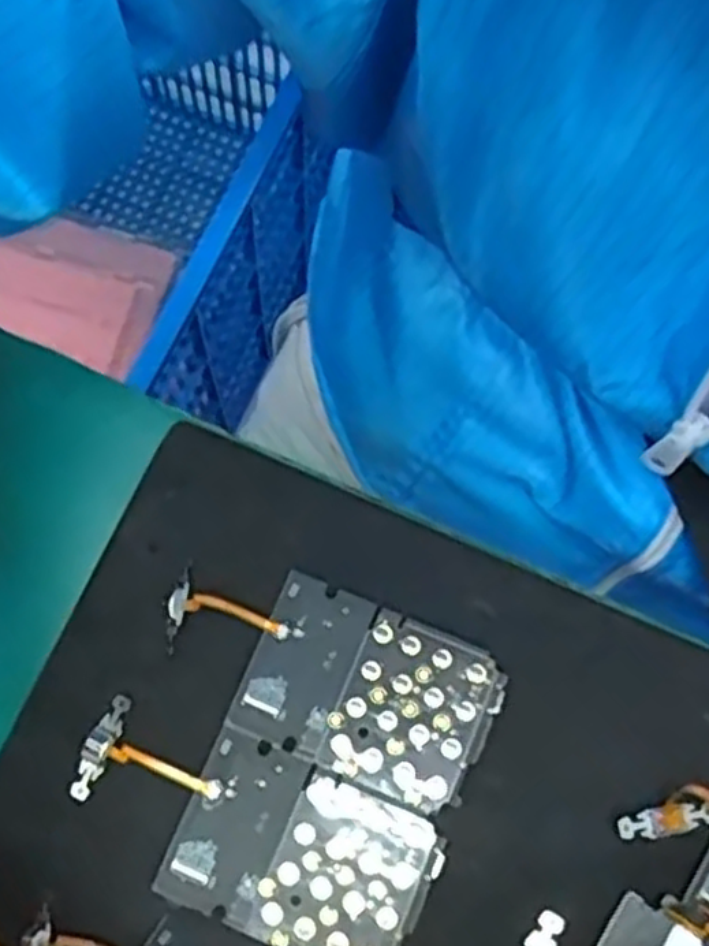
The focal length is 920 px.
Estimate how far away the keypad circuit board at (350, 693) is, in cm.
30.5
